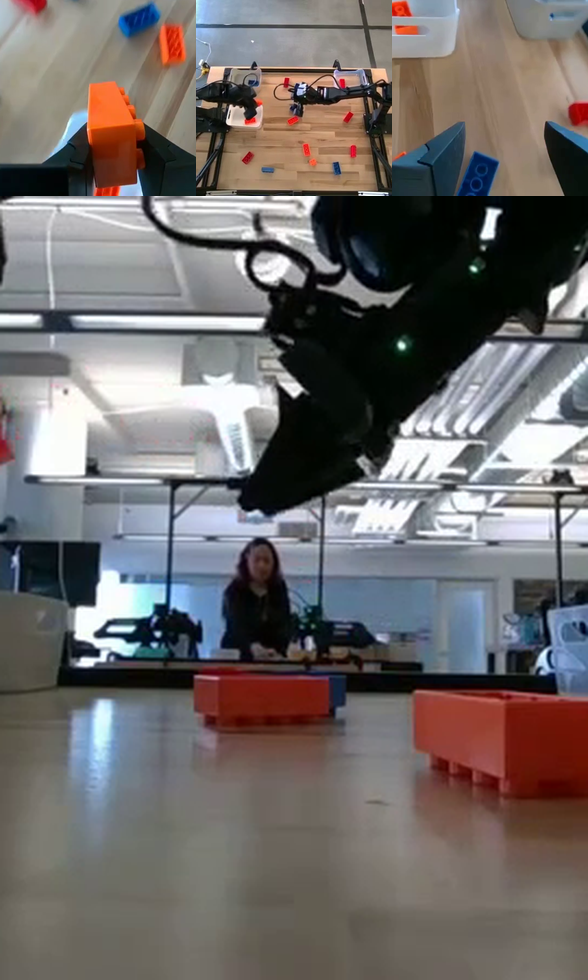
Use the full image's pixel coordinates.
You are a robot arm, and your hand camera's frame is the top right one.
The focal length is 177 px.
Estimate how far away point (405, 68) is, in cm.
27.0
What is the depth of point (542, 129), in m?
0.26
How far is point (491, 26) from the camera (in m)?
0.34
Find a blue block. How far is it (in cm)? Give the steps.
Location: (475, 174)
Opposite edges: (465, 172), (491, 183)
Size in pixels = √((491 − 465)² + (183 − 172)²) = 28 px
Physical size ≈ 3.1 cm
Distance = focal length × physical size / size in pixels = 177 × 3.1 / 28 = 19.6 cm
